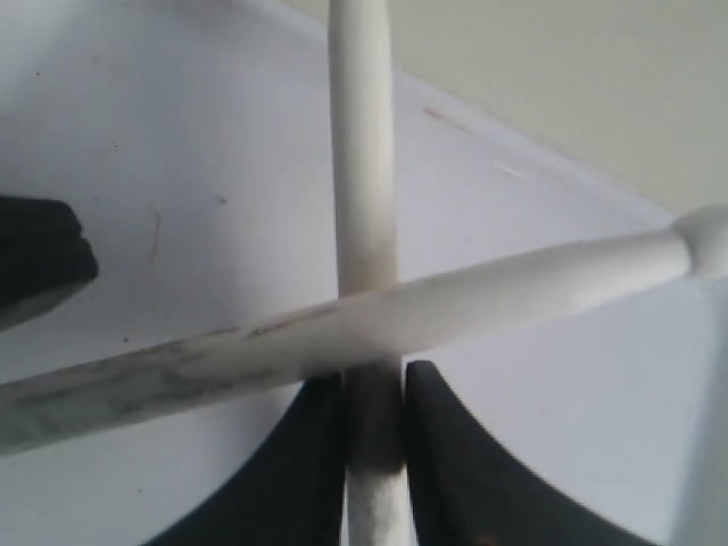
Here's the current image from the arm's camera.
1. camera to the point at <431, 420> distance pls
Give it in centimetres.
9.0
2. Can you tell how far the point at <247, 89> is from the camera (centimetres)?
17.2
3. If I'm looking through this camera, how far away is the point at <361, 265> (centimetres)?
10.8
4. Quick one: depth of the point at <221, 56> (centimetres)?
17.3
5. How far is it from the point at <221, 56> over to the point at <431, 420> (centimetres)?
13.2
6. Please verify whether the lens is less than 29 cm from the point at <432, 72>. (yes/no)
yes
